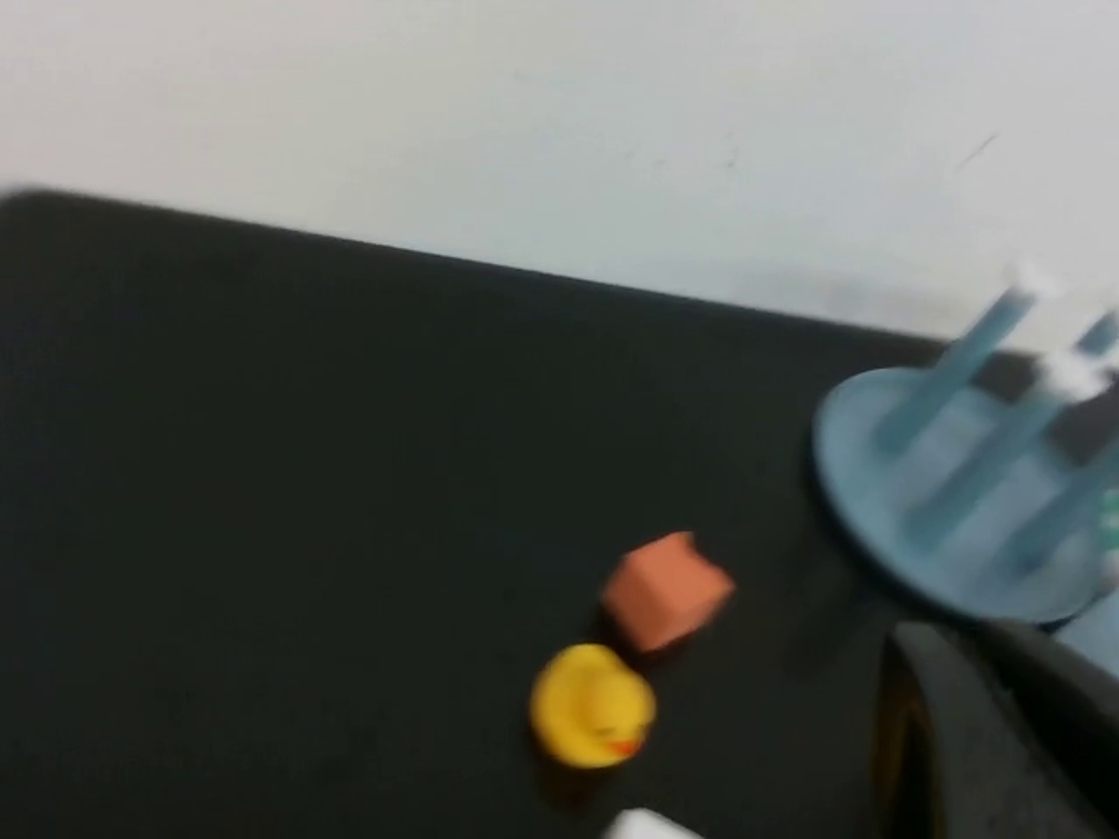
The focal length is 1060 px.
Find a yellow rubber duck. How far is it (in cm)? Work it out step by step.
Location: (591, 708)
Endpoints: (543, 669), (635, 750)
Size in pixels = √((635 - 543)² + (750 - 669)²) = 123 px
Physical size ≈ 5.3 cm
Distance = focal length × physical size / size in pixels = 1060 × 5.3 / 123 = 45.7 cm
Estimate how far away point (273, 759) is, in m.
0.43
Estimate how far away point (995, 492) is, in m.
0.70
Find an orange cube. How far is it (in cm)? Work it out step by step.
Location: (667, 589)
Endpoints: (619, 623), (703, 560)
Size in pixels = √((703 - 619)² + (623 - 560)²) = 105 px
Physical size ≈ 5.4 cm
Distance = focal length × physical size / size in pixels = 1060 × 5.4 / 105 = 54.5 cm
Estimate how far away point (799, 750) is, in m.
0.52
